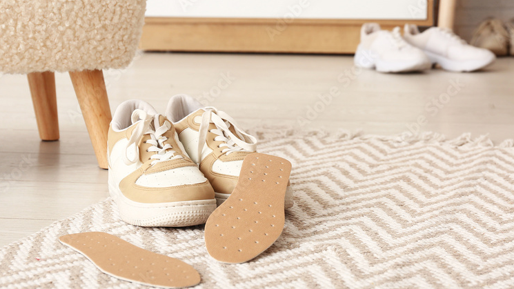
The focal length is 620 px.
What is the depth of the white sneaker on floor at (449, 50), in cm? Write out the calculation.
Edge pixels: (405, 24), (487, 65)
Real span ~ 28.2 cm
Apparent span = sqrt((487 - 405)**2 + (65 - 24)**2) = 92 px
Depth = focal length * real span / apparent span = 620 * 28.2 / 92 = 190.0 cm
